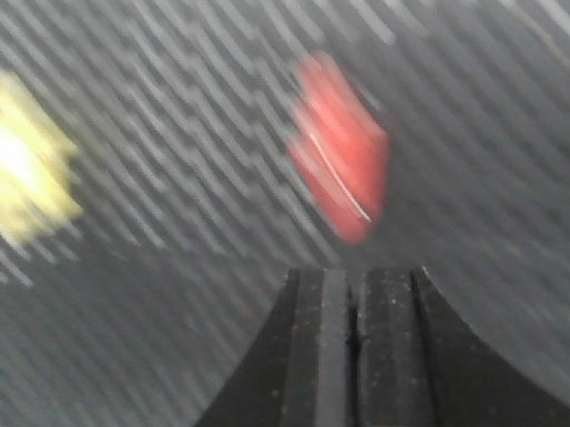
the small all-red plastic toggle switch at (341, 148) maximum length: 84 millimetres
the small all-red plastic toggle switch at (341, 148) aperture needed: 49 millimetres
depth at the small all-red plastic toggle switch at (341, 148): 271 millimetres
